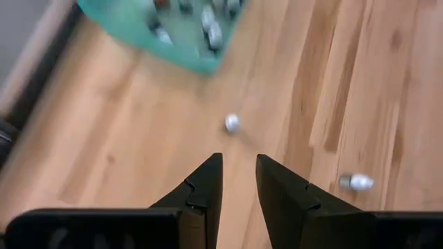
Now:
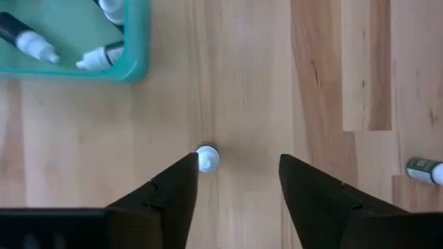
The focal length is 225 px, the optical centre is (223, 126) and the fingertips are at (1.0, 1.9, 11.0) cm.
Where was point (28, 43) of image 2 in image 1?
[161, 33]
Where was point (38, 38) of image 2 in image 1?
[166, 33]
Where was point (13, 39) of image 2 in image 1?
[153, 28]
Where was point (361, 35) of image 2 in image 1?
[331, 98]
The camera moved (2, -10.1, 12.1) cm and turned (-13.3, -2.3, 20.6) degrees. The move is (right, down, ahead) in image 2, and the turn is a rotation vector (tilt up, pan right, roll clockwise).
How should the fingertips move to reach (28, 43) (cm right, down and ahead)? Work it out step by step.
Match in image 1: (161, 33)
Lens distortion: small
With the camera's turn undone = (161, 33) rotated by (13.3, 2.3, -20.6) degrees = (122, -2)
Disparity in x = 122 - 28 = 94 px
Pixels from centre = 122 - 223 = -101 px
Depth = (focal length · move right - pixels from centre · move ahead) / disparity = (225 · 2 - (-101) · 12.1) / 94 = (450 - (-1222.1)) / 94 = 1672.1 / 94 = 17.8 cm
Right of the camera ≈ -15.7 cm
Down from the camera ≈ -6.7 cm
From the fingertips = (right, down, depth) - fingertips = (-15.7, -6.7, 17.8) - (1.0, 1.9, 11.0) = (-16.7, -8.6, 6.8) cm
If I closed now, would that point be between the fingertips? no
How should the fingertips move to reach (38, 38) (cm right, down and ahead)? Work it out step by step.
Match in image 1: (166, 33)
Lens distortion: small
With the camera's turn undone = (166, 33) rotated by (13.3, 2.3, -20.6) degrees = (127, -4)
Disparity in x = 127 - 38 = 89 px
Pixels from centre = 127 - 223 = -96 px
Depth = (focal length · move right - pixels from centre · move ahead) / disparity = (225 · 2 - (-96) · 12.1) / 89 = (450 - (-1161.6)) / 89 = 1611.6 / 89 = 18.1 cm
Right of the camera ≈ -15.1 cm
Down from the camera ≈ -7.2 cm
From the fingertips = (right, down, depth) - fingertips = (-15.1, -7.2, 18.1) - (1.0, 1.9, 11.0) = (-16.1, -9.1, 7.1) cm
If I closed now, would that point be between the fingertips? no
